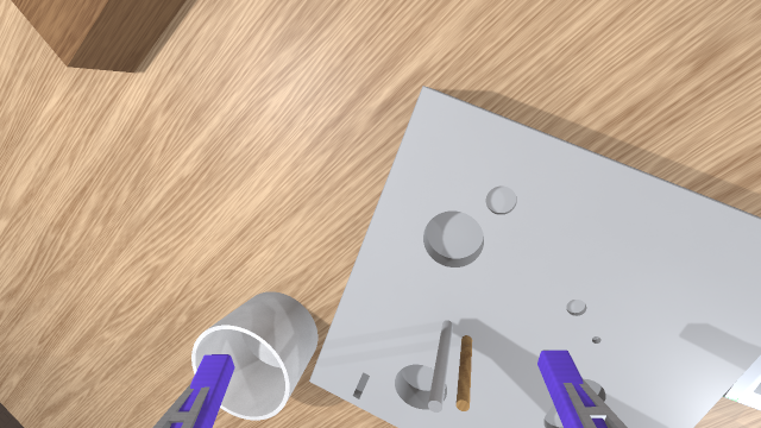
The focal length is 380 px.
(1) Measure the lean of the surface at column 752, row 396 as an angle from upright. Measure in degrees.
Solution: 90
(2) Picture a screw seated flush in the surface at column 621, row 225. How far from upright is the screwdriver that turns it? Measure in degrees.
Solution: 0
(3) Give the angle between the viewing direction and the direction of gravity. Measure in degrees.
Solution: 21
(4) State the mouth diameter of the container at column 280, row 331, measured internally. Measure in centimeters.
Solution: 7
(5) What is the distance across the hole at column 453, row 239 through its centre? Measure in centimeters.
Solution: 3
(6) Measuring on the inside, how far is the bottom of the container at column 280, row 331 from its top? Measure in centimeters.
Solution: 5
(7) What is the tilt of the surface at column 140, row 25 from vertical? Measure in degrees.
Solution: 0
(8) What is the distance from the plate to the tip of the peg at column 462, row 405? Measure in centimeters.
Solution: 5
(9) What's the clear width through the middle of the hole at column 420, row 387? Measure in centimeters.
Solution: 3
